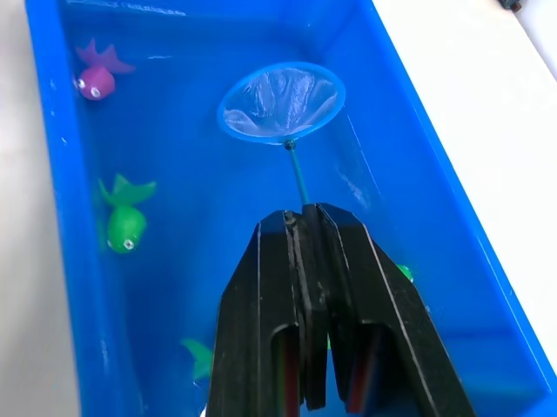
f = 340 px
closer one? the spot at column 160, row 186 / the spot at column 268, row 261 spot at column 268, row 261
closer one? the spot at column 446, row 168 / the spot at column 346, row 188 spot at column 446, row 168
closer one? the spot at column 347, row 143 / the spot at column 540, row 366 spot at column 540, row 366
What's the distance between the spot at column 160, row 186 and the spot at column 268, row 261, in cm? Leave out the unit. 13.2
